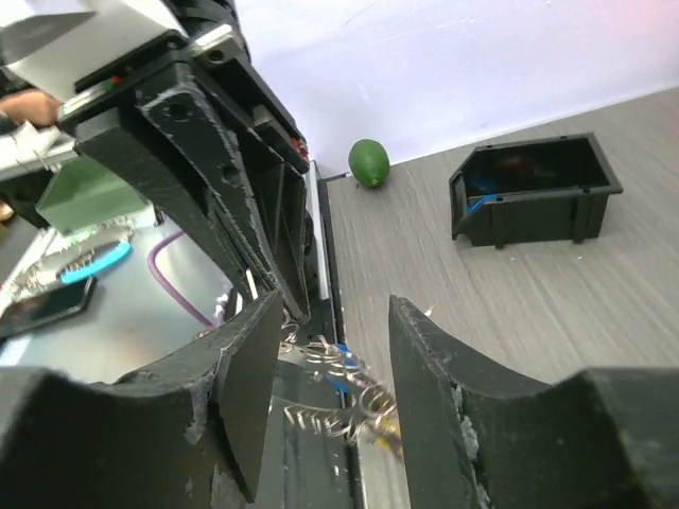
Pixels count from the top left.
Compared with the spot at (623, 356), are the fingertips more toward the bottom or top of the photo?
top
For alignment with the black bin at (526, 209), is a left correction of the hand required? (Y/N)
N
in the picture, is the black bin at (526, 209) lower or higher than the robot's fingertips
higher
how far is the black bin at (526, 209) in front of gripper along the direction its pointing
around 25.7 centimeters
